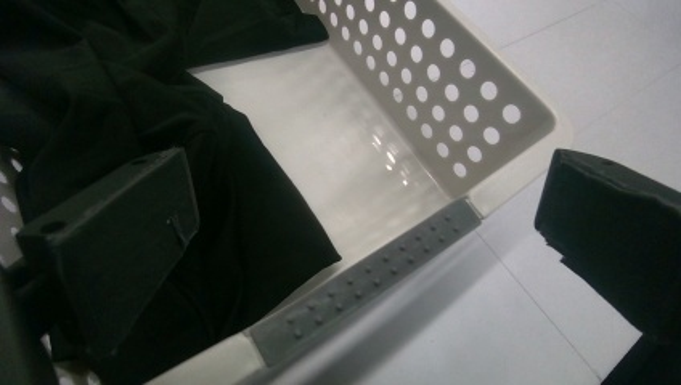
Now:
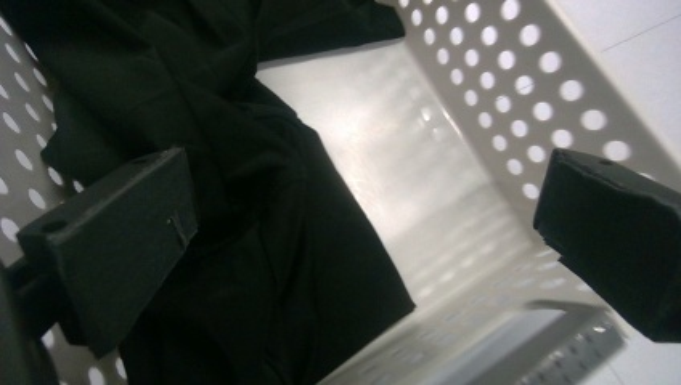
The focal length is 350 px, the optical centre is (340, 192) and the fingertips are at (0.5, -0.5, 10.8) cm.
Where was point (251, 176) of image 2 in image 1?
[166, 131]
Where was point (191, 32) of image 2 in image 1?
[126, 34]
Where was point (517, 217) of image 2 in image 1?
[439, 180]
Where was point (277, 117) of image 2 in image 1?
[200, 94]
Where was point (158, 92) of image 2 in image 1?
[81, 64]
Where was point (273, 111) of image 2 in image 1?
[197, 89]
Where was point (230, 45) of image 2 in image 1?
[157, 39]
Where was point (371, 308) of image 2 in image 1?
[297, 262]
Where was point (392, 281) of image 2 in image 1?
[319, 240]
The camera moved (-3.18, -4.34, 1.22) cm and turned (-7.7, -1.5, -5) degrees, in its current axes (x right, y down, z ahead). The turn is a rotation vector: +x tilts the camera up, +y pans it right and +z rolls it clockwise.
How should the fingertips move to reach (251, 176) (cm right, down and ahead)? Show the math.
Match in image 1: (166, 131)
Lens distortion: small
With the camera's turn undone = (166, 131) rotated by (7.7, 1.5, 5) degrees = (179, 67)
Shift in y = 67 - 176 = -109 px
Pixels from centre = 67 - 192 = -125 px
Depth = (focal length * move down - pixels from centre * move ahead) / shift = (350 * (-4.34) - (-125) * 1.22) / (-109) = (-1519 - (-152.5)) / (-109) = -1366.5 / (-109) = 12.5 cm
Right of the camera = (x - centre x) * depth / focal length = (251 - 340) * 12.5 / 350 = -3.2 cm
Down from the camera = (y - centre y) * depth / focal length = (176 - 192) * 12.5 / 350 = -0.6 cm
Offset = (right, down, depth) - fingertips = (-3.2, -0.6, 12.5) - (0.5, -0.5, 10.8) = (-3.7, -0.1, 1.7) cm
Is that point where the fingertips would close? no
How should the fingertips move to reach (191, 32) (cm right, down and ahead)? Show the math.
Match in image 1: (126, 34)
Lens distortion: small
With the camera's turn undone = (126, 34) rotated by (7.7, 1.5, 5) degrees = (140, -43)
Shift in y = -43 - 32 = -75 px
Pixels from centre = -43 - 192 = -235 px
Depth = (focal length * move down - pixels from centre * move ahead) / shift = (350 * (-4.34) - (-235) * 1.22) / (-75) = (-1519 - (-286.7)) / (-75) = -1232.3 / (-75) = 16.4 cm
Right of the camera = (x - centre x) * depth / focal length = (191 - 340) * 16.4 / 350 = -7.0 cm
Down from the camera = (y - centre y) * depth / focal length = (32 - 192) * 16.4 / 350 = -7.5 cm
Offset = (right, down, depth) - fingertips = (-7.0, -7.5, 16.4) - (0.5, -0.5, 10.8) = (-7.5, -7.0, 5.6) cm
Is that point where the fingertips would close? no
